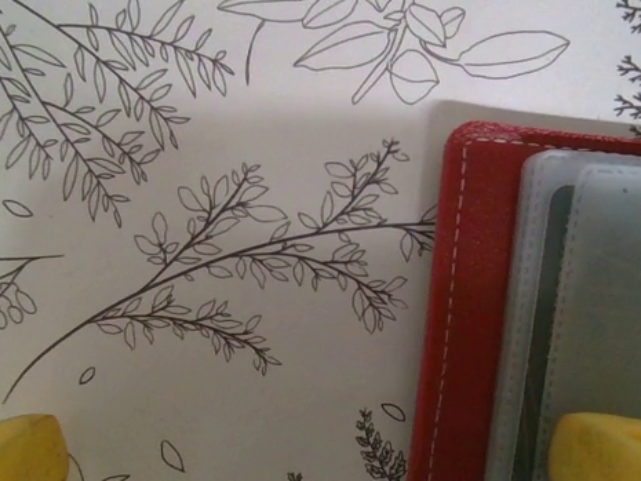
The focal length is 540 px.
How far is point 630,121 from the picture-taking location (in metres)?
0.099

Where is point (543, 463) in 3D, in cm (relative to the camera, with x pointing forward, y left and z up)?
(9.5, -4.0, -4.0)

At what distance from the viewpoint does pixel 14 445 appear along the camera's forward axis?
7.5cm

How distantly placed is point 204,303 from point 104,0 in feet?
0.193

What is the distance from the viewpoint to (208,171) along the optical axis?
99mm

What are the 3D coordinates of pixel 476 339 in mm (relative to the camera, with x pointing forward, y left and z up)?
(96, -28, -18)

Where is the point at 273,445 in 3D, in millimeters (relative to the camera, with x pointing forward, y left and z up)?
(102, 9, -39)

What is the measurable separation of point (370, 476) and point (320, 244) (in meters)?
0.045

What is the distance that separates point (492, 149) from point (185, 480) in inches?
3.29

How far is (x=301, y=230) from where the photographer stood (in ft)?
0.328

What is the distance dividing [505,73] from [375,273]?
1.73 inches

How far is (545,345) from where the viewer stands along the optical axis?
0.093m

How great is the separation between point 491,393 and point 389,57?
6.4 cm

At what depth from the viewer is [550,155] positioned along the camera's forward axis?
0.296 ft

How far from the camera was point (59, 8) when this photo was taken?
98 millimetres

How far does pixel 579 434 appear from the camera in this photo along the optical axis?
0.089m

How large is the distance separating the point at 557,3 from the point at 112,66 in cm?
8.3

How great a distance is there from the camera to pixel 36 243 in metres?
0.100
